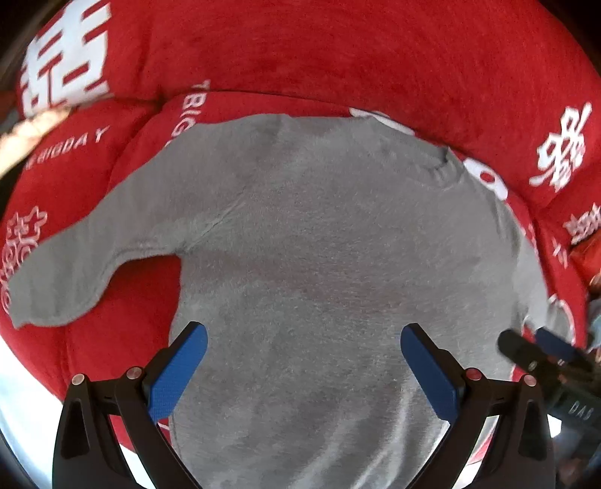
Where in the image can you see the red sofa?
[338,49]

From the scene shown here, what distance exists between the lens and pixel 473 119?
18.3cm

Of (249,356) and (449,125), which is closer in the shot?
(249,356)

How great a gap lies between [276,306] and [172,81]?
299 mm

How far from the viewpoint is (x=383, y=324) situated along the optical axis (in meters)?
0.171

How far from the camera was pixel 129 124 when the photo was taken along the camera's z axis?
9.29 inches

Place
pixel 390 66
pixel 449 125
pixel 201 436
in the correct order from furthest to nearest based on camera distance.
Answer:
pixel 449 125, pixel 390 66, pixel 201 436

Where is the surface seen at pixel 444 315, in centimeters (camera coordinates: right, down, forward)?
(13.3, 5.5, 18.0)

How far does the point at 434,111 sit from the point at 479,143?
87 mm

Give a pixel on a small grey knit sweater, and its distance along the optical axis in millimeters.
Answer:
(301, 241), 178 millimeters

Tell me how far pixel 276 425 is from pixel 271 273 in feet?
0.392

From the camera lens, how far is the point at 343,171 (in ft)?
0.679

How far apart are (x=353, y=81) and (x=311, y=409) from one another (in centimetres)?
30.9

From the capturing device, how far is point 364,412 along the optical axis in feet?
0.496

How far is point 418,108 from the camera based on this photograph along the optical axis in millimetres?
204

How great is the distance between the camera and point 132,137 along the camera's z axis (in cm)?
23.3

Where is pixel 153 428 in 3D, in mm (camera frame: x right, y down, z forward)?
(-40, 47, 41)

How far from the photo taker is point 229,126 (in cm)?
21.0

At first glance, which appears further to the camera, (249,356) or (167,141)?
(167,141)
